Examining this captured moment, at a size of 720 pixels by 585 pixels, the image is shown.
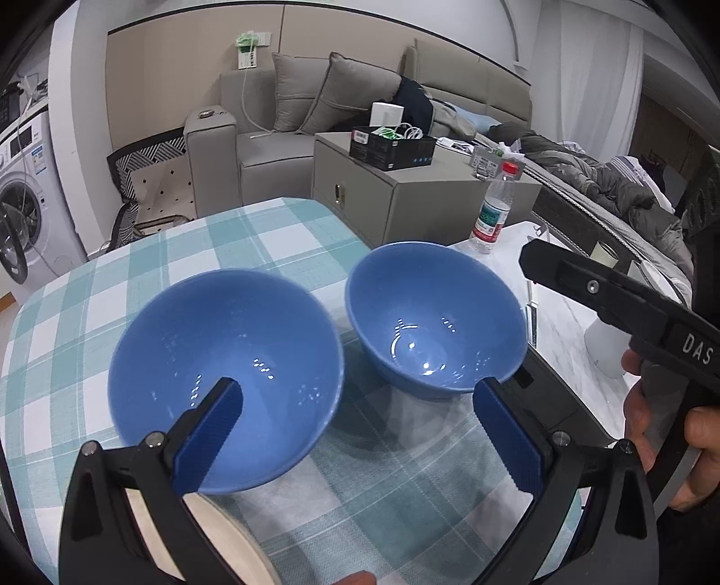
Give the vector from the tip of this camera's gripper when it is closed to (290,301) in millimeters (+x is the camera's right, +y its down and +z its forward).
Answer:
(-52, -33, 79)

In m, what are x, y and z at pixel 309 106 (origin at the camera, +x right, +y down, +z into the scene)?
(-0.249, -0.979, 1.143)

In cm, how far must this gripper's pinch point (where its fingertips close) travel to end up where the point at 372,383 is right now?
13.8

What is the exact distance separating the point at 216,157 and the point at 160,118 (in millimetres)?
844

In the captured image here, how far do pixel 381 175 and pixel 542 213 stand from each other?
112.2 centimetres

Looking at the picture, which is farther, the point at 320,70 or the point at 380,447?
the point at 320,70

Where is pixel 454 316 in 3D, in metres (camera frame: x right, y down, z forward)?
(0.104, 0.019, 0.287)

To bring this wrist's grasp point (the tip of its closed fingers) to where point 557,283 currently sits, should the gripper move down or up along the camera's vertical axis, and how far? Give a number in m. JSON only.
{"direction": "up", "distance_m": 0.041}

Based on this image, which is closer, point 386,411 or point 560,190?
point 386,411

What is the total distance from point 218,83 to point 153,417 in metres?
1.686

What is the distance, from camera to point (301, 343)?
20.8 cm

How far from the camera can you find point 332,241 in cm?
41.2

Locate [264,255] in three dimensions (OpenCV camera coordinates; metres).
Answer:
(-0.133, -0.062, 0.372)

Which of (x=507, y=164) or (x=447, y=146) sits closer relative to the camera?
(x=507, y=164)

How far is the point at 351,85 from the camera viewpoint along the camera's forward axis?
3.132 feet

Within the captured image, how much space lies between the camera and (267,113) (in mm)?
1201

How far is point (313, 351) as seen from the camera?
197mm

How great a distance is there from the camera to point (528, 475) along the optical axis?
5.7 cm

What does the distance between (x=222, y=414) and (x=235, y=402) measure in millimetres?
12

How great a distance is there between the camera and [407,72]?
141.8cm

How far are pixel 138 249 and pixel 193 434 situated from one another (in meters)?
0.444

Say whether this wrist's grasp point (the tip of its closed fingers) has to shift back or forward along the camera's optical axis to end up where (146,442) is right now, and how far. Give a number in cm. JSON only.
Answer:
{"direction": "back", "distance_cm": 7.3}

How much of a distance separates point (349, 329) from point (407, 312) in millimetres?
66

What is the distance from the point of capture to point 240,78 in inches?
39.10

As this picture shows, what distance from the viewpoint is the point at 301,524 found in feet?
0.521

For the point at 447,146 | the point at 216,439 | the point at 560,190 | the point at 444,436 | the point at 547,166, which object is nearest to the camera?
the point at 216,439

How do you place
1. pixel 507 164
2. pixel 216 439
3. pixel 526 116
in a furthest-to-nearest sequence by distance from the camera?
pixel 526 116 → pixel 507 164 → pixel 216 439
